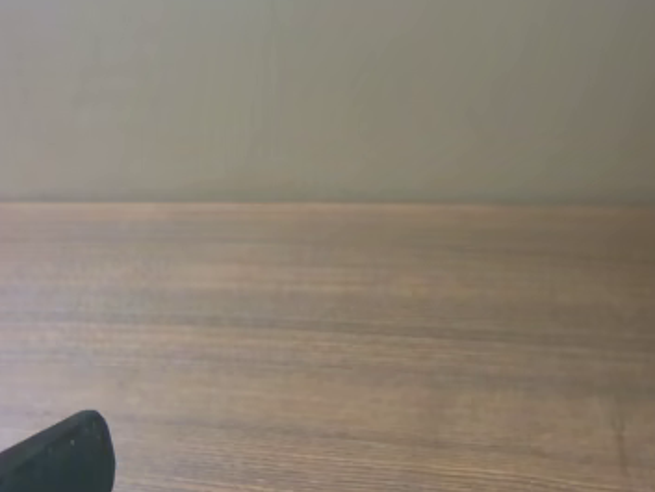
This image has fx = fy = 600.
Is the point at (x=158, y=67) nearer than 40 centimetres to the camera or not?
No.
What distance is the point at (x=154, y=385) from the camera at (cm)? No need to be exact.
42
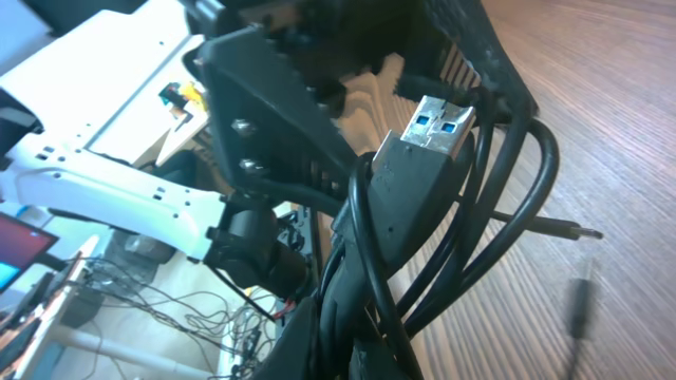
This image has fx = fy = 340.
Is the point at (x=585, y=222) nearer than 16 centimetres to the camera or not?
No.
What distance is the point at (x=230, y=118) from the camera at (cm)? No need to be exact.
12
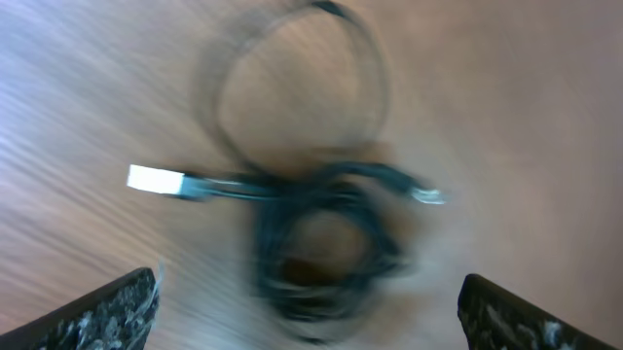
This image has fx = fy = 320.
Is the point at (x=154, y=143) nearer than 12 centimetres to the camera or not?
No.
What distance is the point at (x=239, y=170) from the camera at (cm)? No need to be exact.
18
